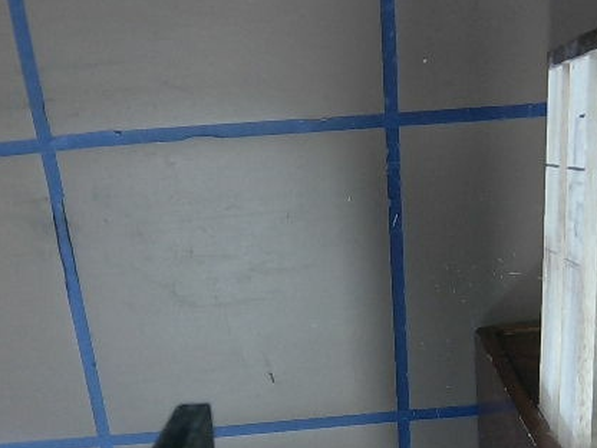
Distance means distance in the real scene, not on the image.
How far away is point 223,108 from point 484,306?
0.782ft

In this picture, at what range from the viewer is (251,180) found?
1.561ft

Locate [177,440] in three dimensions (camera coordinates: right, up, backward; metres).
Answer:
(-0.023, -0.041, -0.128)

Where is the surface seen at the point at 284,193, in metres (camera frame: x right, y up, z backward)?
(-0.009, 0.022, -0.477)

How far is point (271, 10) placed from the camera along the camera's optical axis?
0.446 m

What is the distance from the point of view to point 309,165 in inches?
18.57

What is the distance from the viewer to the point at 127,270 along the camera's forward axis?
496 mm

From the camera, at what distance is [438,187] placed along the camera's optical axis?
1.549 ft

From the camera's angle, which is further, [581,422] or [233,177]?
[233,177]

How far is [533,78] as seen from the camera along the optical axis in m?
0.450

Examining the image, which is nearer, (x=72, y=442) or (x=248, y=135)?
(x=248, y=135)

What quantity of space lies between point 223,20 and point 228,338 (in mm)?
226

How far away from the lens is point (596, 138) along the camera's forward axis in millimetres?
314

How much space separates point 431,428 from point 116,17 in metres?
0.377

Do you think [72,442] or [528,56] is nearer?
[528,56]

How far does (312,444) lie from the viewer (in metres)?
0.530

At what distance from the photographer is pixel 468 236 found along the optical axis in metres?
0.481

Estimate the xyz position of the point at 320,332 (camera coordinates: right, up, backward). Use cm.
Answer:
(1.7, -8.2, -50.4)

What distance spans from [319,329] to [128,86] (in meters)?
0.217

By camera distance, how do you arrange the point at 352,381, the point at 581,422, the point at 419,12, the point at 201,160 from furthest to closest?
the point at 352,381
the point at 201,160
the point at 419,12
the point at 581,422

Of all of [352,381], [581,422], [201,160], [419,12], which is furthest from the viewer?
[352,381]

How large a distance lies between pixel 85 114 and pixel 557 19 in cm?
32.3

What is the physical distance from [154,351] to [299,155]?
0.604ft
